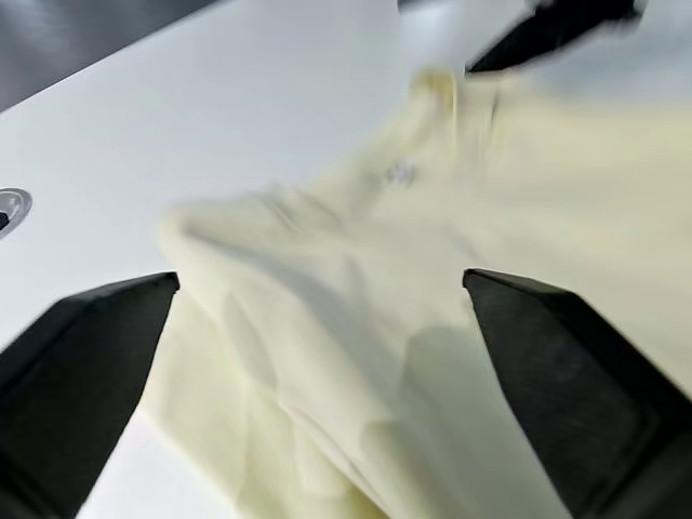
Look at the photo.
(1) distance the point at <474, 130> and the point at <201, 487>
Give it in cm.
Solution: roughly 27.1 cm
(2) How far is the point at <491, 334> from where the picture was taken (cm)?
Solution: roughly 8.8 cm
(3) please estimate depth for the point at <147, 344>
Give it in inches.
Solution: roughly 3.4 in
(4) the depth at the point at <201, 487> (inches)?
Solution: roughly 5.1 in
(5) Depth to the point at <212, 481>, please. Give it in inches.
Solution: roughly 5.1 in
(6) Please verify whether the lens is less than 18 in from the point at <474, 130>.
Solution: yes
